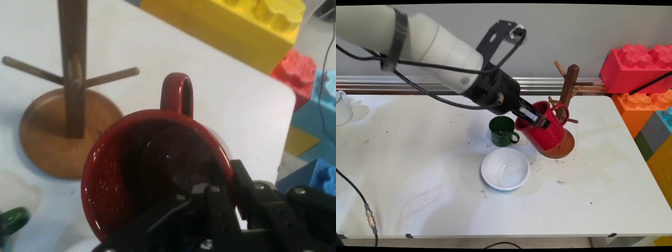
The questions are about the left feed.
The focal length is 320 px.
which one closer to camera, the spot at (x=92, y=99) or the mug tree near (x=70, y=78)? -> mug tree near (x=70, y=78)
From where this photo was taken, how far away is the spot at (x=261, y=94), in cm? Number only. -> 62.0
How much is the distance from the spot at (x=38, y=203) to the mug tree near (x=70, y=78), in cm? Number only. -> 18.6
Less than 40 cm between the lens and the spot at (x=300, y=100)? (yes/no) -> No
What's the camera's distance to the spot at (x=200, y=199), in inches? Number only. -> 5.5
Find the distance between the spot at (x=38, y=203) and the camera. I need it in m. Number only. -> 0.422
